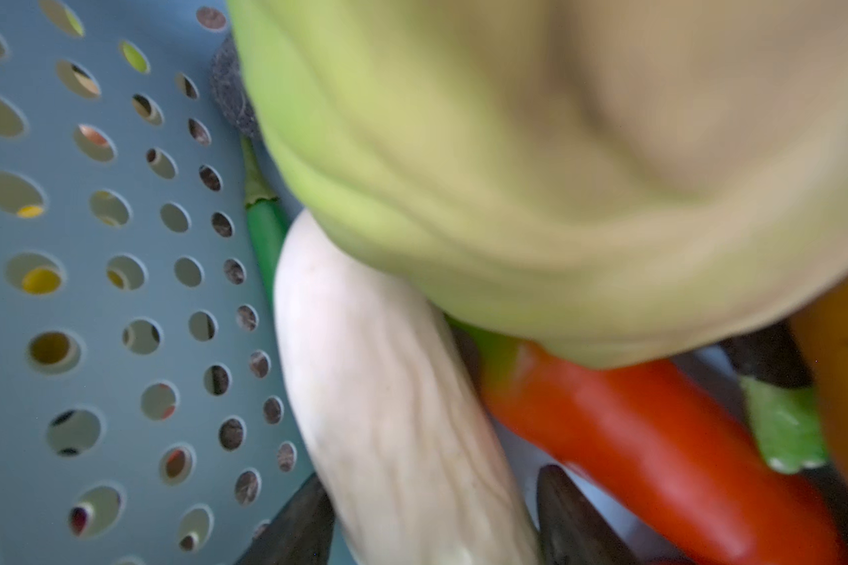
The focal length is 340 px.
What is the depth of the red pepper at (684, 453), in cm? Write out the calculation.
Physical size ≈ 3.4 cm
Edge pixels: (638, 517), (720, 405)
Apparent size = √((720 − 638)² + (517 − 405)²) = 139 px
Distance from the camera = focal length × physical size ÷ apparent size = 340 × 3.4 ÷ 139 = 8.3 cm
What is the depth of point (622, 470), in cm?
8.4
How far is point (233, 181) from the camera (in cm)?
11.4
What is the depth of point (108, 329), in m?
0.071
